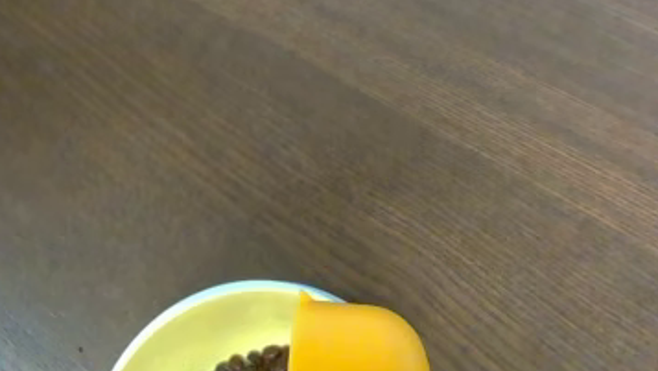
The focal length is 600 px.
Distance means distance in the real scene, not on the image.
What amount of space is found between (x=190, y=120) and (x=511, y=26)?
7.90 inches

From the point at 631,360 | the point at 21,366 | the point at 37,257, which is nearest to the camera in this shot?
the point at 631,360

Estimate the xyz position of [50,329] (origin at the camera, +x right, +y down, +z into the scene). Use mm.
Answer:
(-152, 79, 315)

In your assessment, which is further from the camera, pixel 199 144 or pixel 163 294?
pixel 199 144

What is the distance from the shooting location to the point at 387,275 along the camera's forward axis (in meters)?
0.304

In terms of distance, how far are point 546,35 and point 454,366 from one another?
0.201m

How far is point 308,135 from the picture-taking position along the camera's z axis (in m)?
0.350

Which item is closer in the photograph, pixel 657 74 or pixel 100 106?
pixel 657 74

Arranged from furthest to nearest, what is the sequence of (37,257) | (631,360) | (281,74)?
1. (281,74)
2. (37,257)
3. (631,360)

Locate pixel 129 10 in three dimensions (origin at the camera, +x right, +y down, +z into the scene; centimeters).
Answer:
(-14.0, -12.3, 41.8)

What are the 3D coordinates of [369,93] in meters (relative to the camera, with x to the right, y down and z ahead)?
(0.023, -0.054, 0.358)

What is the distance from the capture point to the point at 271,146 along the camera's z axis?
1.147 ft

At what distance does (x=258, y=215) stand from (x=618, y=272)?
183 mm

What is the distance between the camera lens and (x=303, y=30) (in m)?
0.388

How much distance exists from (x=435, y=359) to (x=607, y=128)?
154mm

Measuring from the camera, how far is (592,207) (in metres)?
0.307

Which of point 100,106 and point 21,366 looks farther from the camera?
point 100,106

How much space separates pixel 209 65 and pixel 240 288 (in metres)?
0.207

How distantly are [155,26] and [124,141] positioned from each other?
0.091 metres

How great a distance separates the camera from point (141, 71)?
1.284 feet

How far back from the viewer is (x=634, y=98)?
33.3 cm

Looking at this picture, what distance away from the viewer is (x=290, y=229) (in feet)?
1.063

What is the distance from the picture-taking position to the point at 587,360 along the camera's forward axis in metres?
0.274
